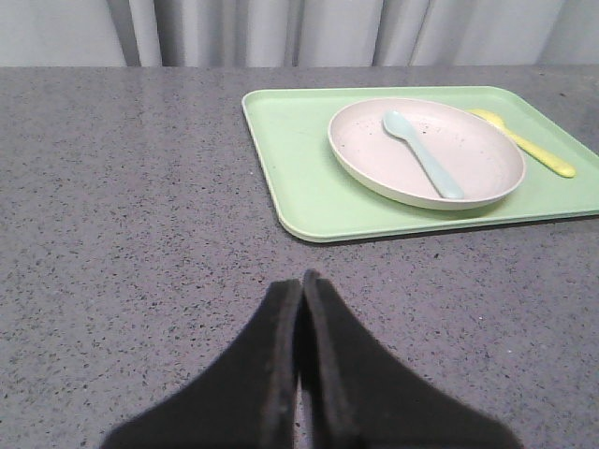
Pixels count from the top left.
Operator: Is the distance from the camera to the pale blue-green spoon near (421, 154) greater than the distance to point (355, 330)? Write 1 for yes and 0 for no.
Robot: 1
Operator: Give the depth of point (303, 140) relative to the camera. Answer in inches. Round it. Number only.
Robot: 20
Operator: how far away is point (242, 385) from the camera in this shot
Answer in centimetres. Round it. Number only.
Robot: 7
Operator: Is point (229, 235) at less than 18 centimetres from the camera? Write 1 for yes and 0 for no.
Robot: 0
